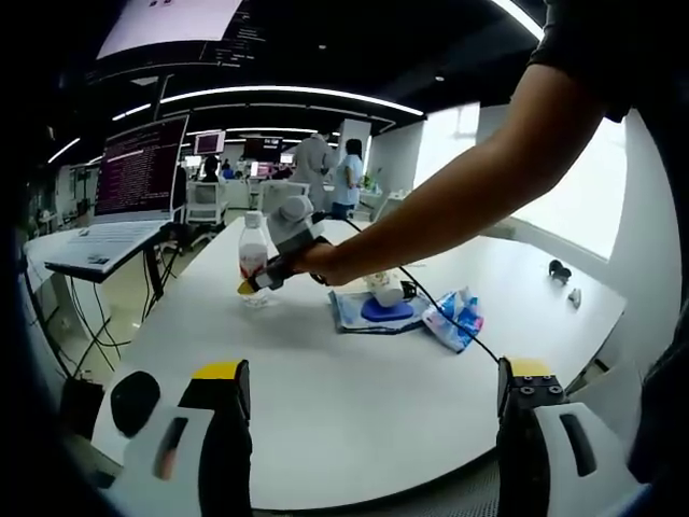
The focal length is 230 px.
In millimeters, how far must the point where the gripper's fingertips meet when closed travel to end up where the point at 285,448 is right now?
168

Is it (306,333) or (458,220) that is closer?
(458,220)

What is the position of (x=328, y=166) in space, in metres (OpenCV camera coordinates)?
(-0.487, -1.288, 2.728)

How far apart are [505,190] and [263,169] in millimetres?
3582

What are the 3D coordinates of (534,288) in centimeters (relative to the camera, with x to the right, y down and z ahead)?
(64.8, 8.5, 70.6)

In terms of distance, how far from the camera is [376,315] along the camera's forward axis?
1.392 feet

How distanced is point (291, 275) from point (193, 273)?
342 mm

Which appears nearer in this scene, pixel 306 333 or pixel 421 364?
pixel 421 364

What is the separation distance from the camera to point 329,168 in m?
2.75

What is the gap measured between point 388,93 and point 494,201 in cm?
482.8

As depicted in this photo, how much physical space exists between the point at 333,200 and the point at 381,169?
3657 mm

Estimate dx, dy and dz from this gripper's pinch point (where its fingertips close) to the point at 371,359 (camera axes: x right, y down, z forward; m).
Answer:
(0.011, 0.090, 0.202)

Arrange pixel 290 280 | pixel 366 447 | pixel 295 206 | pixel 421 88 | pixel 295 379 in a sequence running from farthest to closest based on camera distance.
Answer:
pixel 421 88, pixel 290 280, pixel 295 206, pixel 295 379, pixel 366 447

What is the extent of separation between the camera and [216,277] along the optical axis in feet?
1.53

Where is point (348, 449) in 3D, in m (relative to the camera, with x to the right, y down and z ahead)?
(-0.019, 0.194, 0.184)

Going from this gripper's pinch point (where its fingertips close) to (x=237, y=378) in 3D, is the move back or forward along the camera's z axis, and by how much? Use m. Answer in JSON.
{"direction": "back", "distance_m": 0.043}

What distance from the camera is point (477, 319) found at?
1.425ft

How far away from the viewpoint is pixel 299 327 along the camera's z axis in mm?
368

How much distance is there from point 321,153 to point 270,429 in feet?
9.57

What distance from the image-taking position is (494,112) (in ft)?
7.98

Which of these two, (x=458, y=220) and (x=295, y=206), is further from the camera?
(x=295, y=206)

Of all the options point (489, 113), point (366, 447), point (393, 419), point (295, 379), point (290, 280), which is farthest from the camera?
point (489, 113)

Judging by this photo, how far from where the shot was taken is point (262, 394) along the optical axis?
0.23 metres

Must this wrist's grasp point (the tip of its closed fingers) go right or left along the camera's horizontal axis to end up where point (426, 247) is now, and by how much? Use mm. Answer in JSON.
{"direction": "right", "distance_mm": 72}

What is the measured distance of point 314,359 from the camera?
308mm

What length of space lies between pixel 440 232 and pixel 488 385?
0.25 metres

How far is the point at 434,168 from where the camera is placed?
4.04 metres
